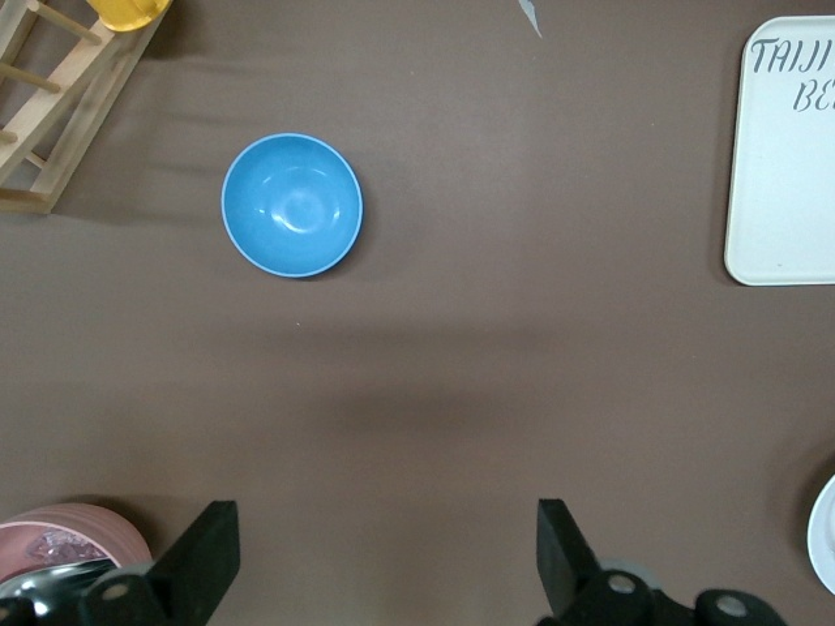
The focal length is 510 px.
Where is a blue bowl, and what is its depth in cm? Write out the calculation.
Location: (290, 206)
Opposite edges: (292, 133), (292, 277)
Apparent size = 277 − 133 = 144 px
Actual size ≈ 13.7 cm
Distance from the camera = focal length × actual size ÷ apparent size = 510 × 13.7 ÷ 144 = 48.5 cm
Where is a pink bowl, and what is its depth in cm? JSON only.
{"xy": [58, 522], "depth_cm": 52.5}
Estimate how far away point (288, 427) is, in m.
0.577
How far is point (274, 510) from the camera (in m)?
0.596
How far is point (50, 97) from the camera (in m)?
0.457
